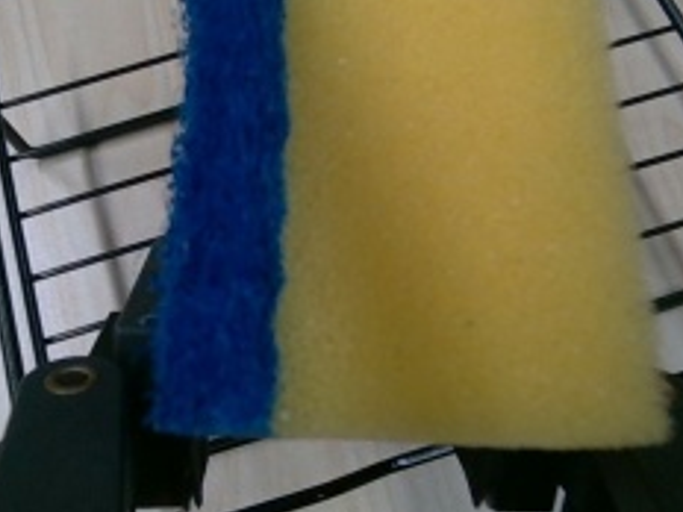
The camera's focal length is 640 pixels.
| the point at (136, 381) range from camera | 7.5 centimeters |
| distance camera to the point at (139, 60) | 21.5 centimeters |
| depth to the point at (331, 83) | 6.1 centimeters |
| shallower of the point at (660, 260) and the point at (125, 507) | the point at (125, 507) |
